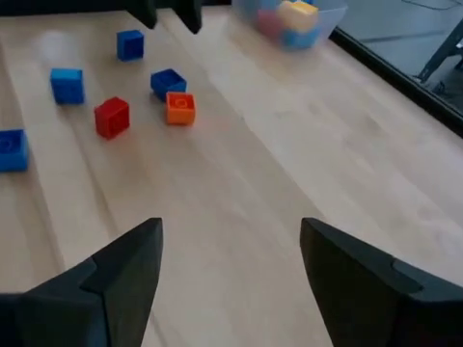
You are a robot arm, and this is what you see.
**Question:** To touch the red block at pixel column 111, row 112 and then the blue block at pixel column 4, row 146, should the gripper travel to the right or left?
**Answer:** Left

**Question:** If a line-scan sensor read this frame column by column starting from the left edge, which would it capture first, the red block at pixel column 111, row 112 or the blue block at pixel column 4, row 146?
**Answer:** The blue block

